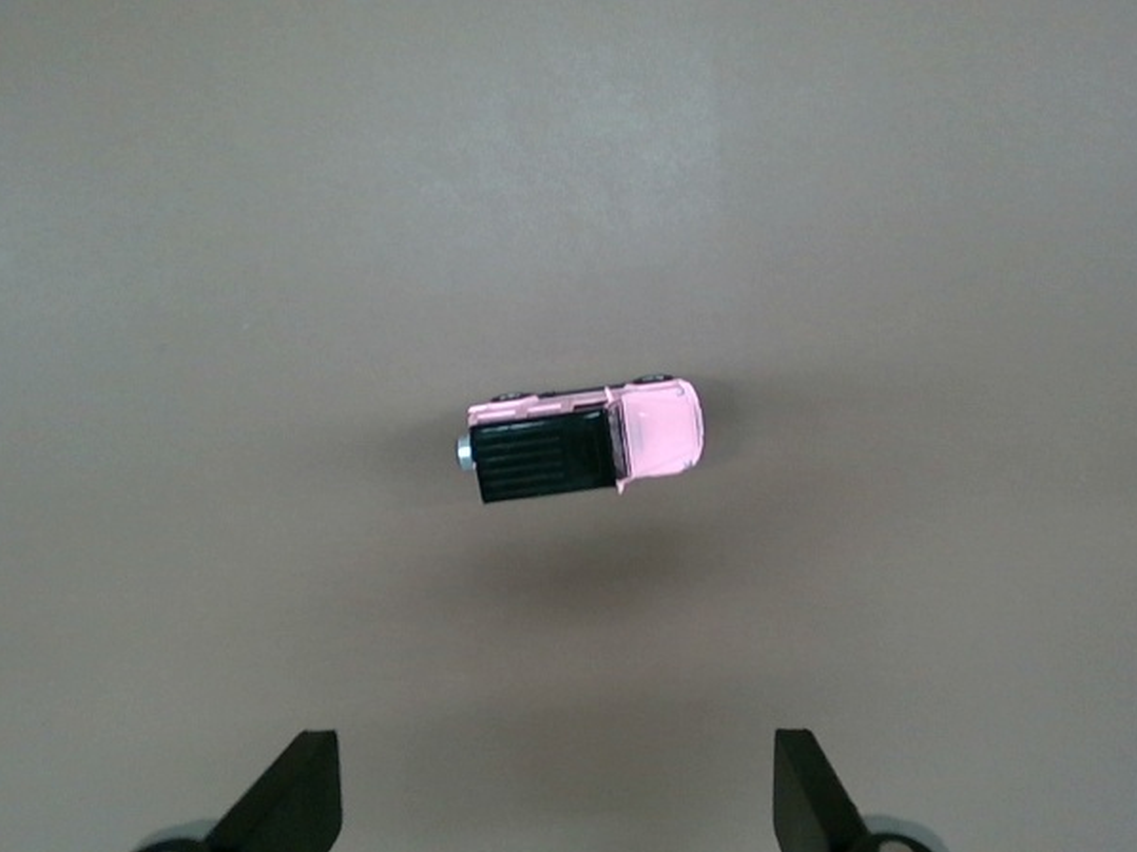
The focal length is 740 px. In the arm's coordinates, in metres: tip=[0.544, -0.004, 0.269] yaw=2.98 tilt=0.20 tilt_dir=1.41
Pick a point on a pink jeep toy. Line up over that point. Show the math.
Pink jeep toy: pixel (550, 444)
Going straight down, the gripper lands at: (583, 460)
Error right in the image ≈ -0.017 m
Error up in the image ≈ 0.009 m
Image right, in the arm's axes = (cos(yaw), sin(yaw)) = (cos(2.98), sin(2.98)) = (-0.987, 0.161)
Image up, in the arm's axes = (-sin(yaw), cos(yaw)) = (-0.161, -0.987)
Move = error right * image right + error up * image up = -0.017 * (-0.987, 0.161) + 0.009 * (-0.161, -0.987) = (0.015, -0.012) m
New position = tip + move = (0.544, -0.004) + (0.015, -0.012) = (0.559, -0.016) m
Length of the move = sqrt(0.015^2 + (-0.012)^2) = 0.019 m
Already lined up (within 0.02 m)? 0.019 < 0.02, so yes
